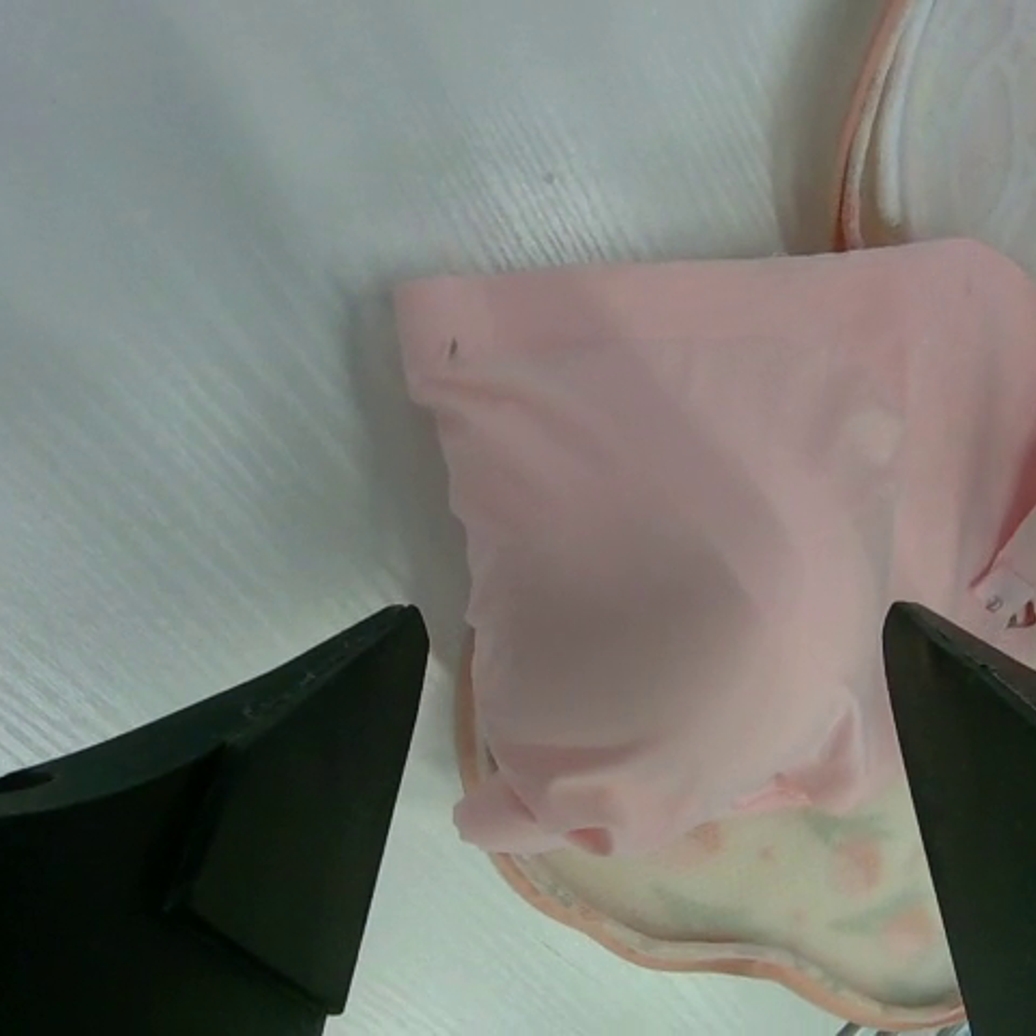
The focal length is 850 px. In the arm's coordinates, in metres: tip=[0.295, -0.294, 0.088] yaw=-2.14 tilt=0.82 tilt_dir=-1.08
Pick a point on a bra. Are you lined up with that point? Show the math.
Bra: at (743, 540)
Going straight down, the gripper lands at: (584, 588)
Gap right in the picture ≈ 0.035 m
Gap up in the picture ≈ 0.008 m
Picture right, in the arm's axes = (cos(yaw), sin(yaw)) = (cos(-2.14), sin(-2.14)) = (-0.539, -0.842)
Picture up, in the arm's axes = (-sin(yaw), cos(yaw)) = (0.842, -0.539)
Move = gap right × picture right + gap up × picture up = 0.035 × (-0.539, -0.842) + 0.008 × (0.842, -0.539) = (-0.012, -0.034) m
Goal = tip + move = (0.295, -0.294) + (-0.012, -0.034) = (0.283, -0.328) m
Length of the move = √((-0.012)² + (-0.034)²) = 0.036 m
Lined up (within 0.02 m)? 0.036 ≥ 0.02, so no
